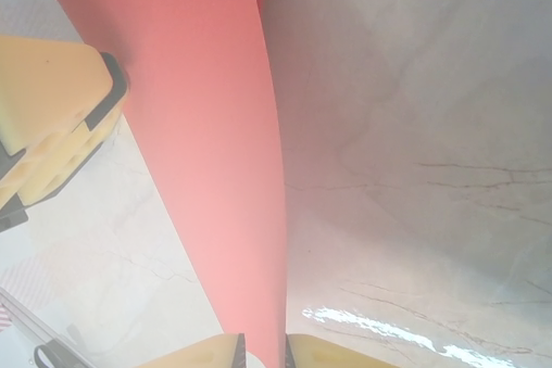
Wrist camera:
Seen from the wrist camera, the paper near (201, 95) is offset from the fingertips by 17 mm left.
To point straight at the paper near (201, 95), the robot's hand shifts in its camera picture up.
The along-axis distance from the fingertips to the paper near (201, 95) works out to 54 mm.
